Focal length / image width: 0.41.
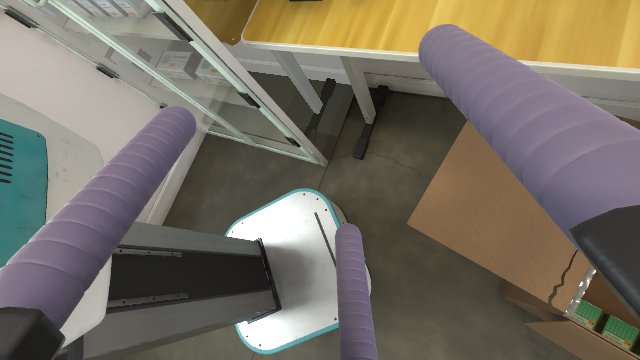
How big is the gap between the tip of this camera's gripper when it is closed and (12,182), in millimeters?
306

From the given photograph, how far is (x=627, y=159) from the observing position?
36mm

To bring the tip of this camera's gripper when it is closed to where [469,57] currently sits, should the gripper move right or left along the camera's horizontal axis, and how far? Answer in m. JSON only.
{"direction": "right", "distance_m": 0.041}

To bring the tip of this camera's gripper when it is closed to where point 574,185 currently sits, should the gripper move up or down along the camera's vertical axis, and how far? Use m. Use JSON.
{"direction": "down", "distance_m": 0.019}

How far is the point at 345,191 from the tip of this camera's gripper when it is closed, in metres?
1.122

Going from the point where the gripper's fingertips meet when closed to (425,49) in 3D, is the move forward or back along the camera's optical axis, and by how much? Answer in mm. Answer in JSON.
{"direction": "back", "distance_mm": 44}

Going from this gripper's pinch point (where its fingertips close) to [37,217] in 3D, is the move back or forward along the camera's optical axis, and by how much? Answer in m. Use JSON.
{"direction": "forward", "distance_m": 0.117}

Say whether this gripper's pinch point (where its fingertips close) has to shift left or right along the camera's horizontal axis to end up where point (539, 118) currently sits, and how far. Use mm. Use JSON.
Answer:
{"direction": "right", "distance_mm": 39}

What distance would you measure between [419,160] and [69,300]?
1.222 meters

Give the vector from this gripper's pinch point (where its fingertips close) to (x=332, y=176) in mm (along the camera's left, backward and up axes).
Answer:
(-60, -1158, -1)

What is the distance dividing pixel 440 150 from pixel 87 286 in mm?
1240

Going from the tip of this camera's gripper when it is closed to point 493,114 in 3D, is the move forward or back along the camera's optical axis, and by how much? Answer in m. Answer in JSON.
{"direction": "back", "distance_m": 0.082}

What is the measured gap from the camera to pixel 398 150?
122.3 centimetres

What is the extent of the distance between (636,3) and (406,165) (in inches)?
32.66

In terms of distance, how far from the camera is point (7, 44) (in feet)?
2.971

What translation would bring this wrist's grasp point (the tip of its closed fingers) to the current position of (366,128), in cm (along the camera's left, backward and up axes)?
(-21.7, -113.2, 22.2)

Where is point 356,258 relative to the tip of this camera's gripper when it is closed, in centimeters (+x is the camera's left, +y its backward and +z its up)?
(-2.1, -1.3, -6.2)

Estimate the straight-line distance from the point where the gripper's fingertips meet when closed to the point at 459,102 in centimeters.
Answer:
7.6

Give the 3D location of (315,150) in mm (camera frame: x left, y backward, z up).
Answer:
(19, -1179, 128)

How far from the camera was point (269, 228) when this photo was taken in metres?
1.038
